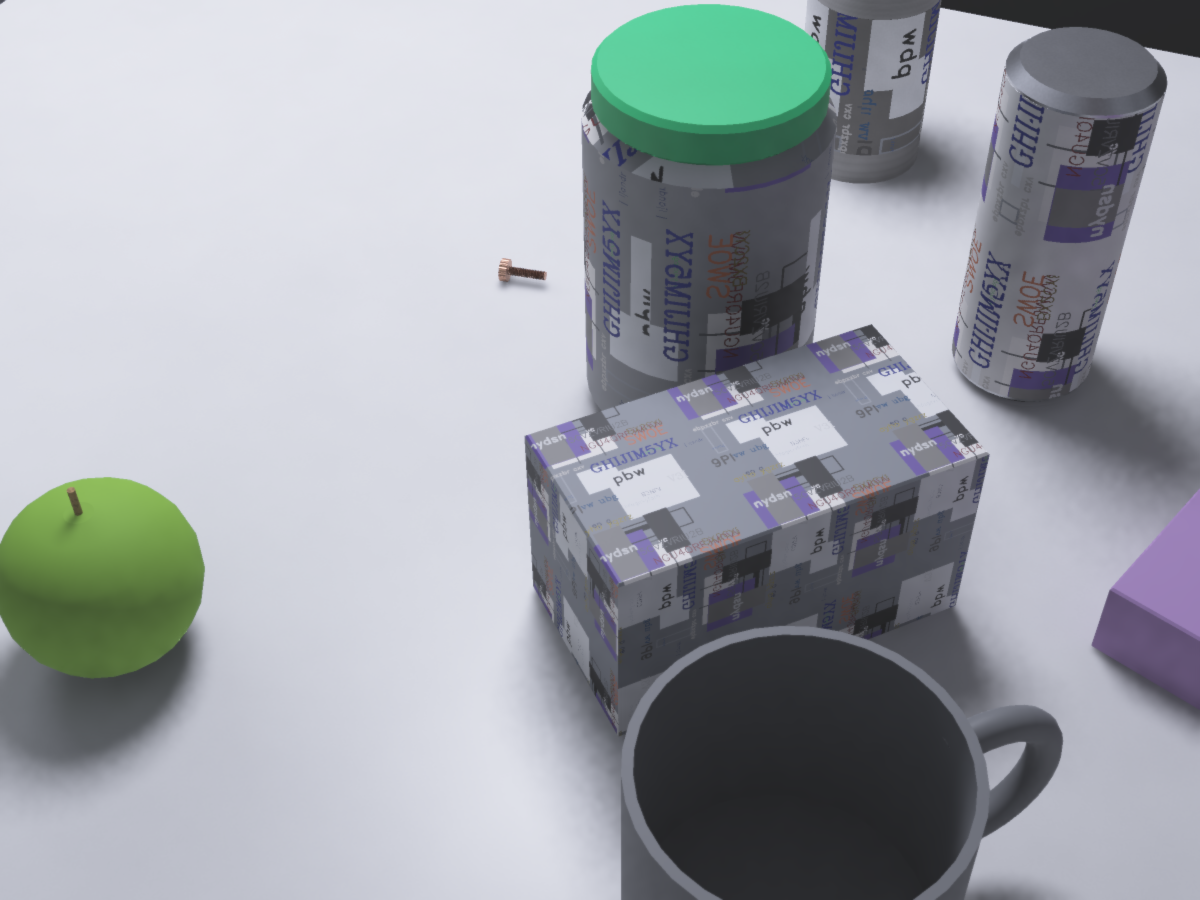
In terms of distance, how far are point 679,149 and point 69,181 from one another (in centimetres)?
34.5

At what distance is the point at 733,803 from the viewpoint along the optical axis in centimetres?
48.2

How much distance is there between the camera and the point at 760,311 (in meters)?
0.547

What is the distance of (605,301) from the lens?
0.562m

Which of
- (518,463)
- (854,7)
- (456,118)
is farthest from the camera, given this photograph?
(456,118)

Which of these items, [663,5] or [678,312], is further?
[663,5]

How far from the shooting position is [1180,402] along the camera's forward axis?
0.612 metres

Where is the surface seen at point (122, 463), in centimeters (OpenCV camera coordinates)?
(-17.7, 0.5, 59.4)

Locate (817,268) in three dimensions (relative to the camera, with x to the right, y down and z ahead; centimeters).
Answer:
(7.6, -6.4, 56.2)

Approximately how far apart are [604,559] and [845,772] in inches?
3.72

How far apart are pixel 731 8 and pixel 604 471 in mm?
174

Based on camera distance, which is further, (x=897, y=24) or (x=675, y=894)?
(x=897, y=24)

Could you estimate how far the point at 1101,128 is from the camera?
1.713 feet

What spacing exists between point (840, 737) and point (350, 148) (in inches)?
15.86

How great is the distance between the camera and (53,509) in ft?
1.628

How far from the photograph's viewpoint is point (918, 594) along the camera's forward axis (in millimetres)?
526

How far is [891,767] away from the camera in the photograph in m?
0.451
